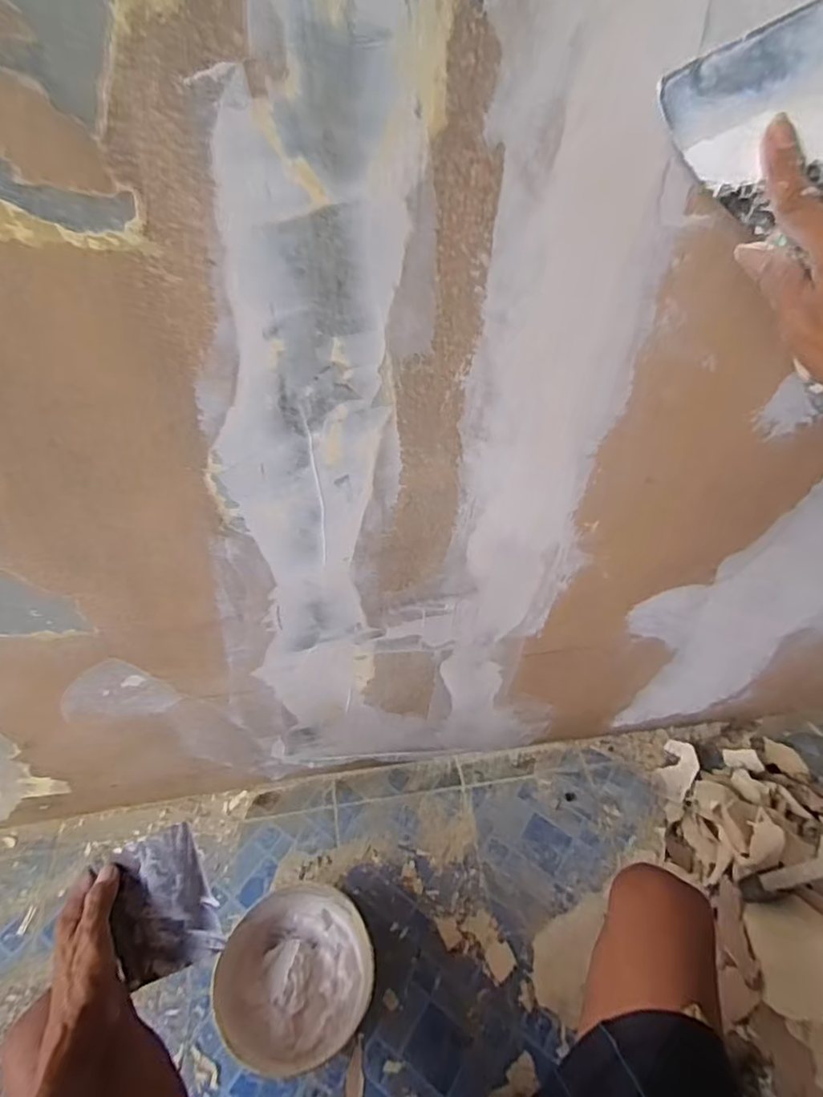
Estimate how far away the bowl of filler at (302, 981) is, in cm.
74.2
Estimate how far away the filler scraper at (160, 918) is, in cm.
54.7
